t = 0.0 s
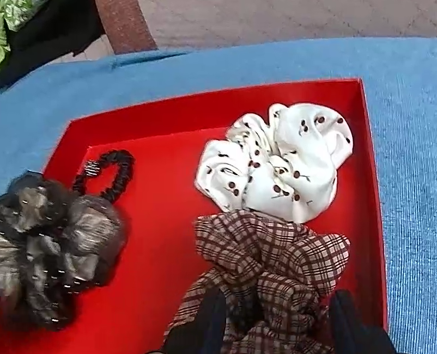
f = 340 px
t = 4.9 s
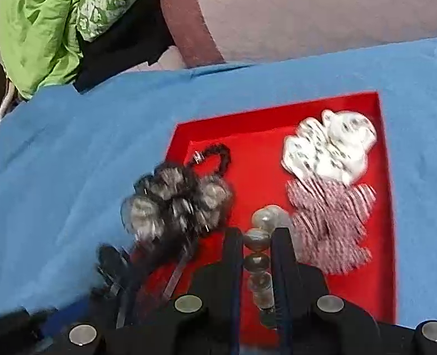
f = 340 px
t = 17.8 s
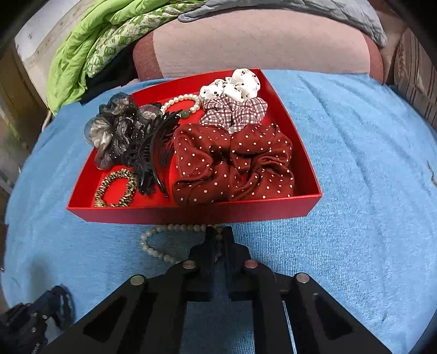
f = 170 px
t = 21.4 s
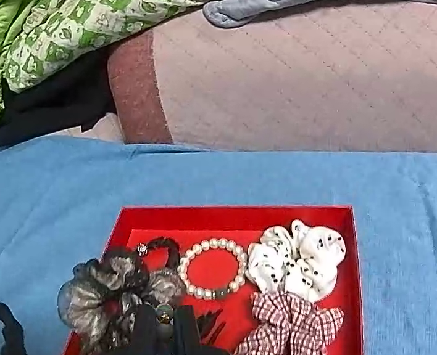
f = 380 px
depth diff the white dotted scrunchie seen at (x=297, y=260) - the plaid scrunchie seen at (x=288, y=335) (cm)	5.0
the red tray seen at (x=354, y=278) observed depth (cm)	29.4
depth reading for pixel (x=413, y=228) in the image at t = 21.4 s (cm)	35.3
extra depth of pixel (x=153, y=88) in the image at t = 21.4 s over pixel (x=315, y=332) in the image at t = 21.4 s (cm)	25.0
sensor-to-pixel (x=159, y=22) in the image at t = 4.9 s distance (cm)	57.4
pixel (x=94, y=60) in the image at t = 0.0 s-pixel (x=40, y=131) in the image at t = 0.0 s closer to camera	pixel (x=40, y=131) in the image at t = 0.0 s
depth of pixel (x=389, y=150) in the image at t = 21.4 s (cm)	47.8
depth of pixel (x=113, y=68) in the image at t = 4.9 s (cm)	62.2
